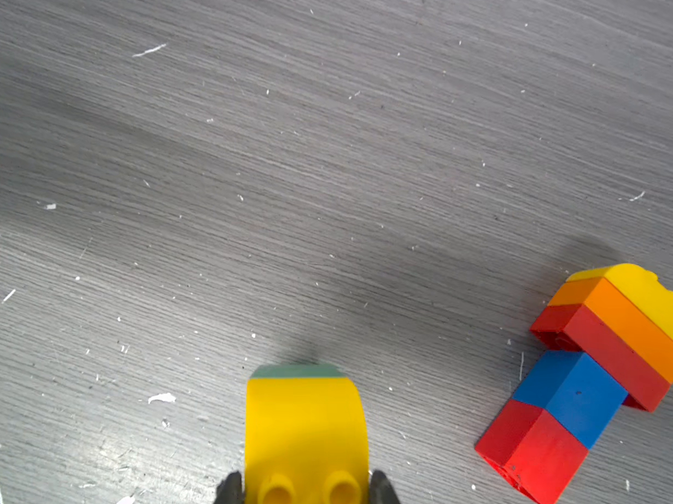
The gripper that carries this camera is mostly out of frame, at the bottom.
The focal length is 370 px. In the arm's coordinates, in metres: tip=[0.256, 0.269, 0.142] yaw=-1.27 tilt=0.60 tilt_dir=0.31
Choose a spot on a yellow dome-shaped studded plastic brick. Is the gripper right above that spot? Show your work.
Yellow dome-shaped studded plastic brick: at (302, 421)
Where the gripper would land: (313, 489)
Offset right in the picture ≈ -0.003 m
Offset up in the picture ≈ 0.017 m
Picture right, in the arm's axes = (cos(yaw), sin(yaw)) = (cos(-1.27), sin(-1.27)) = (0.296, -0.955)
Picture up, in the arm's axes = (-sin(yaw), cos(yaw)) = (0.955, 0.296)
Move = offset right · picture right + offset up · picture up = -0.003 · (0.296, -0.955) + 0.017 · (0.955, 0.296) = (0.015, 0.008) m
Goal = tip + move = (0.256, 0.269) + (0.015, 0.008) = (0.271, 0.277) m
Distance to move = √(0.015² + 0.008²) = 0.017 m
Lined up (within 0.02 m)? 0.017 < 0.02, so yes
